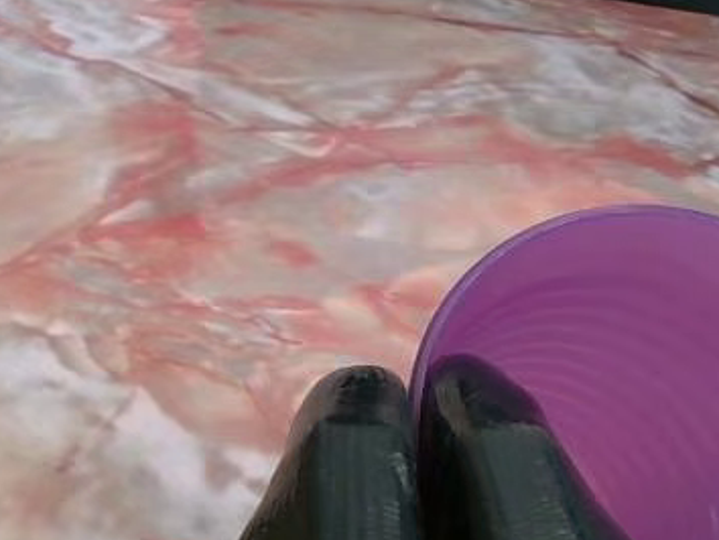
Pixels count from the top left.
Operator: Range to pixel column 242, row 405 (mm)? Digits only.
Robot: 298
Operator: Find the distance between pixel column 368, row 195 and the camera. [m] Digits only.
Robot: 0.439
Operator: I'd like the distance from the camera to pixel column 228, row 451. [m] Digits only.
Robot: 0.278
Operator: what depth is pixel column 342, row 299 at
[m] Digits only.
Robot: 0.360
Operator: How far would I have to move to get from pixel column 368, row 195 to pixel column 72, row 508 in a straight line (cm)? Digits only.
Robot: 23.8
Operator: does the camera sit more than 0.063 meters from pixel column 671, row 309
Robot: Yes
